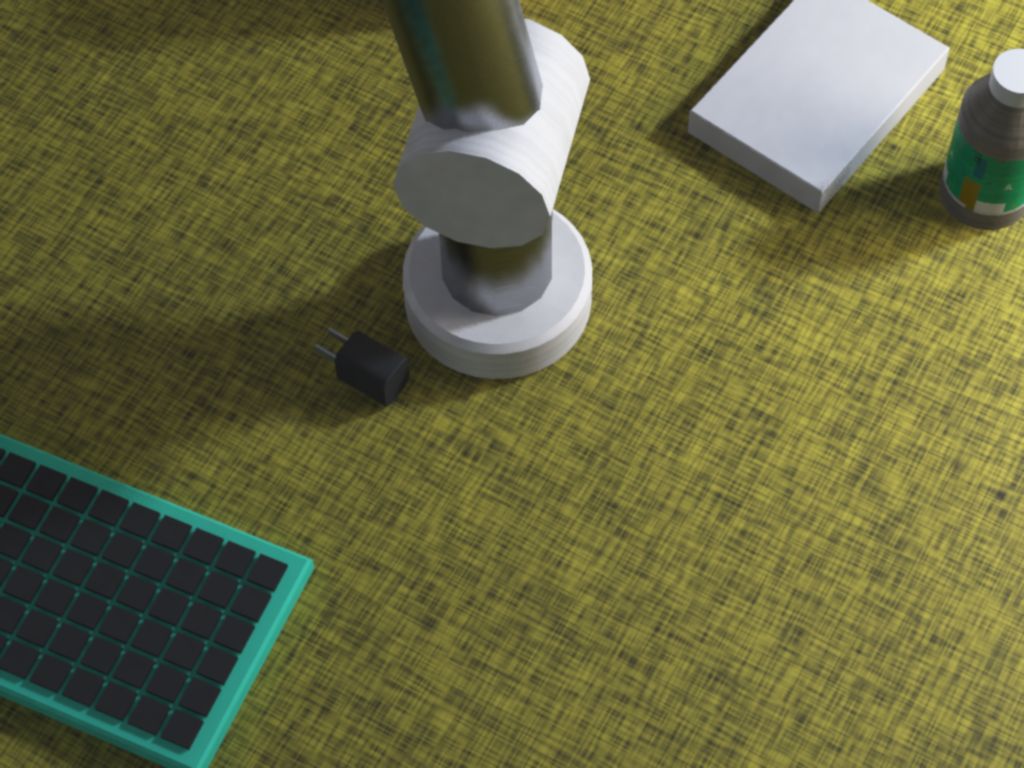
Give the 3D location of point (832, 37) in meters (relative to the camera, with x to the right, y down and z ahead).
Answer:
(0.191, -0.207, 1.341)

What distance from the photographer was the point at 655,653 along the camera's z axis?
3.835 feet

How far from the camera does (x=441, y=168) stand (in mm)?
1097

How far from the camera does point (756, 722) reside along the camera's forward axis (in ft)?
3.771

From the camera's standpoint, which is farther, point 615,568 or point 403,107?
point 403,107

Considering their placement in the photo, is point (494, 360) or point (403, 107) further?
point (403, 107)

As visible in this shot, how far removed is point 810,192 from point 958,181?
84mm

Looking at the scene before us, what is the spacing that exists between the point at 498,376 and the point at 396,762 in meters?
0.228

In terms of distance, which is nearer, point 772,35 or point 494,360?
point 494,360

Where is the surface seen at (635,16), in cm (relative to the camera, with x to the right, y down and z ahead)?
(7.6, -22.6, 137.9)

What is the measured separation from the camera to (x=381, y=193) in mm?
1315

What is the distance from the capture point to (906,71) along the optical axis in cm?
132.7

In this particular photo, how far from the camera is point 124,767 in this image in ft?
3.745

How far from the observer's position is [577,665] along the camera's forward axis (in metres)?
1.166

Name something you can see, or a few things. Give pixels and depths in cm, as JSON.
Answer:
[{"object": "charger", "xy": [369, 366], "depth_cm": 122.5}]

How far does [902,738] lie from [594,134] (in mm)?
409

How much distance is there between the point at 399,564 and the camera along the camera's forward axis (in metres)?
1.196

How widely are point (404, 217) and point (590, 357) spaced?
0.469ft
